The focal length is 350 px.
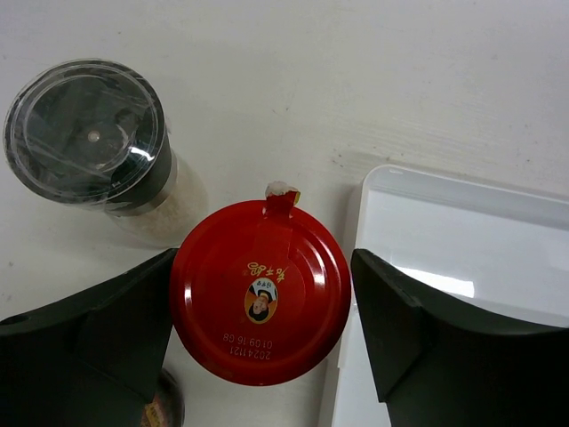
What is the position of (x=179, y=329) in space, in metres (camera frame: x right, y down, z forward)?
(-0.034, 0.038, 0.117)

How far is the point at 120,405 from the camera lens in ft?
0.298

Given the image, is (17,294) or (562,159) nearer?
(17,294)

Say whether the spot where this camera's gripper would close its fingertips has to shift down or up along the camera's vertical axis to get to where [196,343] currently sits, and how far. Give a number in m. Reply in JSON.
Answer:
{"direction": "down", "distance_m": 0.025}

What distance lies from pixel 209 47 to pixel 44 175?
21.2 centimetres

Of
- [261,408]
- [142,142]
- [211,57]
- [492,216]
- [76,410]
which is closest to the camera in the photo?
[76,410]

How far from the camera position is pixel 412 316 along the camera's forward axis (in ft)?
0.270

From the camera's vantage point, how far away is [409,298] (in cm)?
8.9

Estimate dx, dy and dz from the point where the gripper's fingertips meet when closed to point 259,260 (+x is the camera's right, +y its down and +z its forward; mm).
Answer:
(-2, -2, -29)

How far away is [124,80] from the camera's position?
0.462 ft

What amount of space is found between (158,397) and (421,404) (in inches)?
6.36

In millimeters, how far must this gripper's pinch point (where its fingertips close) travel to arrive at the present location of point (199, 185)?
137

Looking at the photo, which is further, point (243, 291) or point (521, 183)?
point (521, 183)

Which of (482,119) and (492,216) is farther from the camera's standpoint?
(482,119)

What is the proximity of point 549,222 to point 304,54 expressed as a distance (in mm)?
242

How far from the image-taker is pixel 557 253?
27.0cm

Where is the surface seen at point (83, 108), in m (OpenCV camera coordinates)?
(-0.078, -0.044, 0.137)

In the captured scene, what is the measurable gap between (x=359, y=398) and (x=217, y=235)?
184 millimetres

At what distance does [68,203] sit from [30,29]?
0.257 m

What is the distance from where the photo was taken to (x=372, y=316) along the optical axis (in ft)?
0.387

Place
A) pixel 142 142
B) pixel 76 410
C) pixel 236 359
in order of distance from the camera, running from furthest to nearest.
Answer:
1. pixel 142 142
2. pixel 236 359
3. pixel 76 410

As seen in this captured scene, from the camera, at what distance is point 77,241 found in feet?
0.836

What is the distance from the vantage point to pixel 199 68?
11.43 inches

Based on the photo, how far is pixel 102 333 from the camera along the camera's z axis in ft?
0.268

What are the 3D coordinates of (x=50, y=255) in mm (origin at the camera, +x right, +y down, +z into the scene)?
(-167, 27, 252)

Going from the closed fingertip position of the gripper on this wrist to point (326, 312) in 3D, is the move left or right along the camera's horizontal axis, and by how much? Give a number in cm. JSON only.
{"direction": "right", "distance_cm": 2.2}

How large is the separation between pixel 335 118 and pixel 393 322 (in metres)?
0.221
